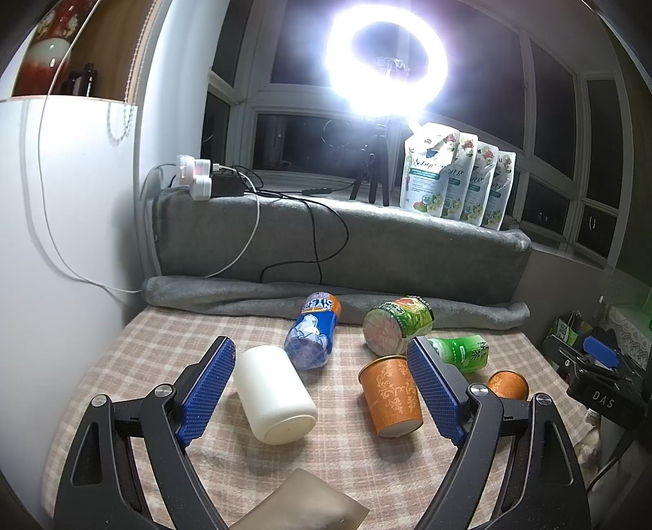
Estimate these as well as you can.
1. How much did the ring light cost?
The photo can't show its price.
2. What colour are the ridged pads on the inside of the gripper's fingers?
Blue
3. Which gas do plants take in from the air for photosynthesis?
Carbon dioxide
4. How do the spot at 397,326 and the orange paper cup at 392,400 compare, which is closer to the camera?
The orange paper cup.
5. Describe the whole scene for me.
A black gripper reaches over a checked cloth holding a few bottles, orange paper cups and other containers lying about. Behind them, a grey fabric-covered ledge runs below a bay window that looks dark outside. A glowing ring light and a row of four white pouches stand at the window, with cables trailing down on the left.
